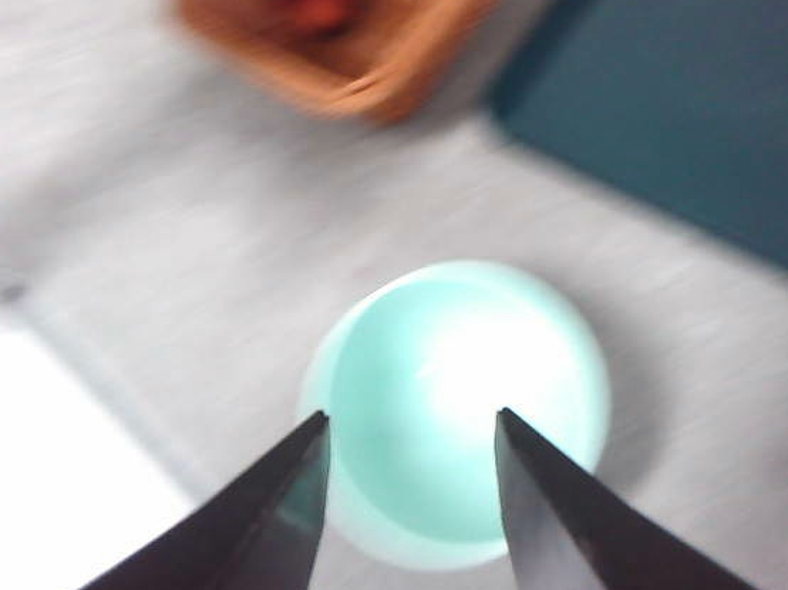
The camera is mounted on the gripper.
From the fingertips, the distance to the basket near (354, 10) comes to 13.9 in.
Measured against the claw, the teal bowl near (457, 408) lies right.
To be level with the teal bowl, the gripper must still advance 6.4 in.
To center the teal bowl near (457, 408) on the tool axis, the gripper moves 0.9 in to the right and 4.0 in down.
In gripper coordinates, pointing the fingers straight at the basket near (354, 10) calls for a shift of 1.4 in to the left and 3.2 in up.
